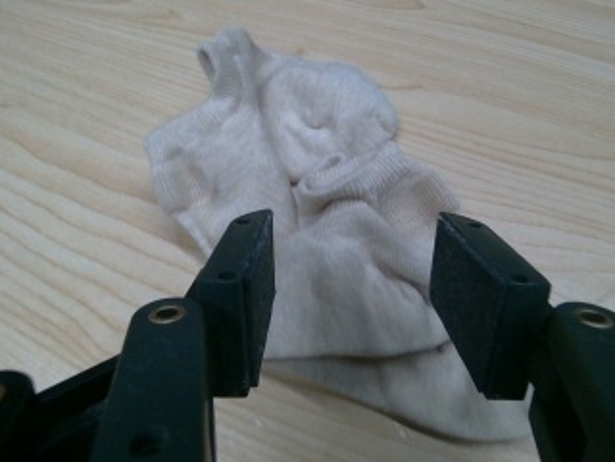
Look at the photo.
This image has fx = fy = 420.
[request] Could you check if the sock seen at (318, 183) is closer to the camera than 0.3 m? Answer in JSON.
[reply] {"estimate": true}
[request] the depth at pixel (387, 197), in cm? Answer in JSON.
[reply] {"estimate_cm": 15.8}
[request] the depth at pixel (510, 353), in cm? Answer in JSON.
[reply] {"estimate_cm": 7.4}
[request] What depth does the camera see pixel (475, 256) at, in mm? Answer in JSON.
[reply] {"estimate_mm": 81}
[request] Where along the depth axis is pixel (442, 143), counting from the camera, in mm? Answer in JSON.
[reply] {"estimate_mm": 185}
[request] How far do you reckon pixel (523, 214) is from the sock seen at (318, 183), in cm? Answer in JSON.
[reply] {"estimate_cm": 8.5}
